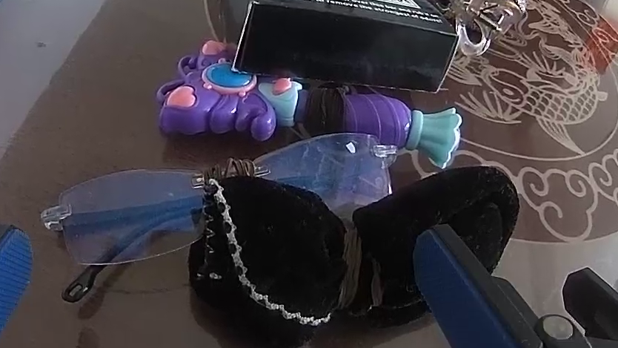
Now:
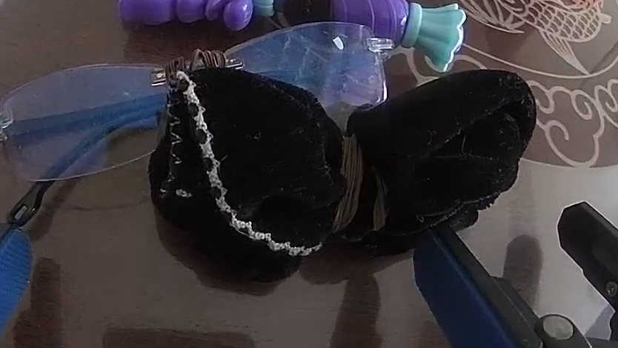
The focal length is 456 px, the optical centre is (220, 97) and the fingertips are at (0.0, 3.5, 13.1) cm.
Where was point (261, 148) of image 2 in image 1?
[273, 236]
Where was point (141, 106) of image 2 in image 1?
[183, 205]
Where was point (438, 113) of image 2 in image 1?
[425, 206]
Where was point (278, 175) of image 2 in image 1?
[286, 257]
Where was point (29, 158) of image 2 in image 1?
[84, 246]
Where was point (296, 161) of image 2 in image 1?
[301, 246]
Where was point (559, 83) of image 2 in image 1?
[554, 166]
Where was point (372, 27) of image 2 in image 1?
[378, 136]
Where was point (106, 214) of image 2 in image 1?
[148, 297]
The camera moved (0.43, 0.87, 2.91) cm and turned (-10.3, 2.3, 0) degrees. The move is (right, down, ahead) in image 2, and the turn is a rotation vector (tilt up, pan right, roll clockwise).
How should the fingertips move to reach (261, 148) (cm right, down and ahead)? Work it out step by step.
Match in image 1: (273, 236)
Lens distortion: too large to triangulate
Estimated depth ≈ 11.4 cm
Right of the camera = (x − centre x) × depth ÷ focal length = (261 − 220) × 11.4 ÷ 456 = 1.0 cm
Down from the camera = (y − centre y) × depth ÷ focal length = (148 − 97) × 11.4 ÷ 456 = 1.3 cm
Offset = (right, down, depth) − fingertips = (1.0, 1.3, 11.4) − (0.0, 3.5, 13.1) = (1.0, -2.2, -1.7) cm
Between the fingers? no
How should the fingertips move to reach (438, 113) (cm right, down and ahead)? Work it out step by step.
Match in image 1: (425, 206)
Lens distortion: too large to triangulate
Estimated depth ≈ 11.8 cm
Right of the camera ≈ 6.1 cm
Down from the camera ≈ 0.5 cm
Offset = (right, down, depth) − fingertips = (6.1, 0.5, 11.8) − (0.0, 3.5, 13.1) = (6.1, -3.0, -1.3) cm
Between the fingers? no
